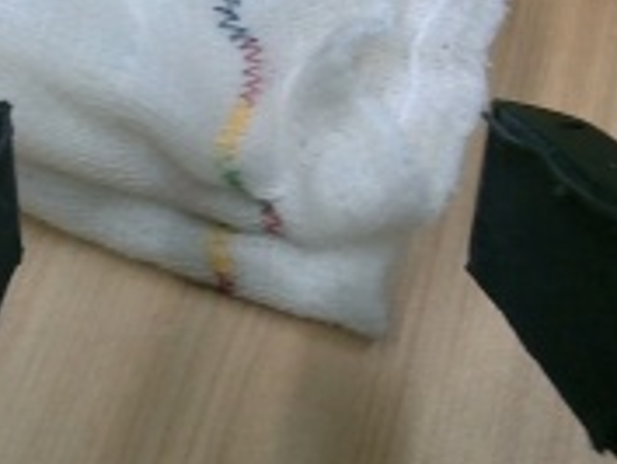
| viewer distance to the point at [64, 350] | 0.130 m |
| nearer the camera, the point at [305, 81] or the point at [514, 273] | The point at [514, 273] |
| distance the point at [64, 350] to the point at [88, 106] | 0.043 m |
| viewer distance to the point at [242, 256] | 0.133 m |
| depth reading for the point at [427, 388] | 0.135 m |
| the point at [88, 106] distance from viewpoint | 0.121 m |
